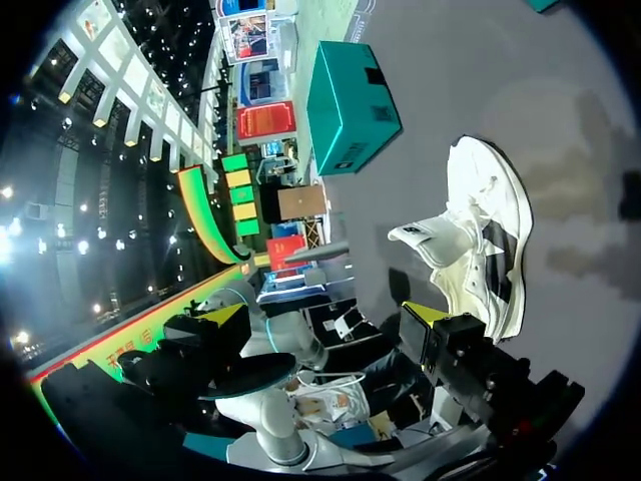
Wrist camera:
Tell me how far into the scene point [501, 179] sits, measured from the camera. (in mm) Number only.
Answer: 172
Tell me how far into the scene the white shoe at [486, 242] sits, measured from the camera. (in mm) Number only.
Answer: 181
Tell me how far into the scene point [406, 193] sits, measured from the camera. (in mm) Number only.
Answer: 461
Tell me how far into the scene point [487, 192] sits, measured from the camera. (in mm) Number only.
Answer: 183
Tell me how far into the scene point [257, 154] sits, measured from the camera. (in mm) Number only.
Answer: 7151
